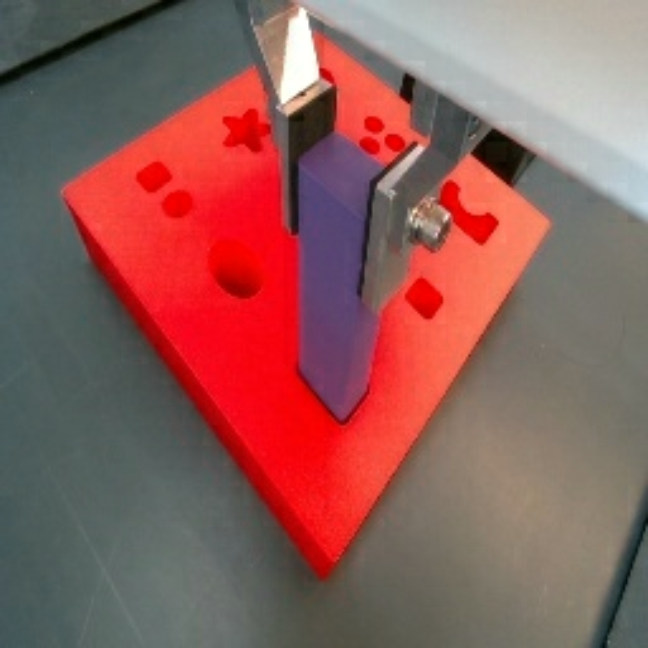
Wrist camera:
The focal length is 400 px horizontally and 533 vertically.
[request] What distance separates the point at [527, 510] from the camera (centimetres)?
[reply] 23.5 cm.
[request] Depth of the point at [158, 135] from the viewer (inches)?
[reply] 10.5 in.
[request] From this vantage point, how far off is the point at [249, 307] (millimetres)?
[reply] 216 mm.
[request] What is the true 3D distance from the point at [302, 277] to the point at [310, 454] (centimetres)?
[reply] 6.6 cm.
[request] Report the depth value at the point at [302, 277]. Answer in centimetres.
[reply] 15.8 cm.
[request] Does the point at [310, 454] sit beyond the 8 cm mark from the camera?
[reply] Yep.
